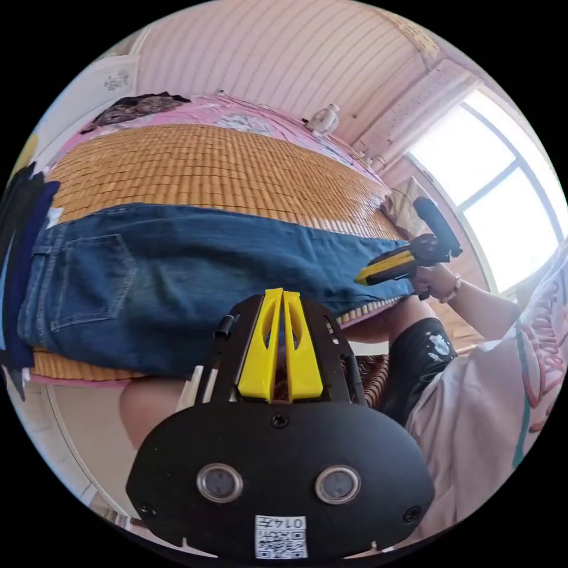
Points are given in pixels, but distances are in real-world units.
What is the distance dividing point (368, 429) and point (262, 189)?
435 mm

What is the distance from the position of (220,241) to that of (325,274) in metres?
0.19

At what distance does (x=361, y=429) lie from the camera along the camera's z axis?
4.0 centimetres

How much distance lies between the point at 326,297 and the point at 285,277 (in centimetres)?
8.3

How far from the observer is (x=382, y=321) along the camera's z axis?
0.52 metres

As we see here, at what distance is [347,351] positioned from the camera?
7.6cm

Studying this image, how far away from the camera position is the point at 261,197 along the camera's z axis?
0.34 meters

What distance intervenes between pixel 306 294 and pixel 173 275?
7.92 inches

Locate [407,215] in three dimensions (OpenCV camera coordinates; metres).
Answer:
(0.578, -0.351, 0.615)

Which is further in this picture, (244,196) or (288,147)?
(288,147)

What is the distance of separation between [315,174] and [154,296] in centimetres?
62.6

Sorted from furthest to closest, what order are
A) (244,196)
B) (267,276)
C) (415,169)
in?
(415,169) > (244,196) > (267,276)

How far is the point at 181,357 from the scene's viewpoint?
0.17 m

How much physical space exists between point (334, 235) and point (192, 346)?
36.9 centimetres

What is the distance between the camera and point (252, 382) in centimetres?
6.2

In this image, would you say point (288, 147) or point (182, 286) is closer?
point (182, 286)

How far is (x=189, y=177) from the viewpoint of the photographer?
28.0cm

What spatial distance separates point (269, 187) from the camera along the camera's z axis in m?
0.37

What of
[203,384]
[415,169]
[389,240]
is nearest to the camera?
[203,384]

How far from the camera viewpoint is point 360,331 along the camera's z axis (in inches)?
23.25

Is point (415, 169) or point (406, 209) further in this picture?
point (415, 169)

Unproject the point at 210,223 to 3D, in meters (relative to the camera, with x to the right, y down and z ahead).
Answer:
(-0.121, -0.104, 0.238)

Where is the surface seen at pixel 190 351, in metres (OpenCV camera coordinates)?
(-0.113, 0.074, 0.172)
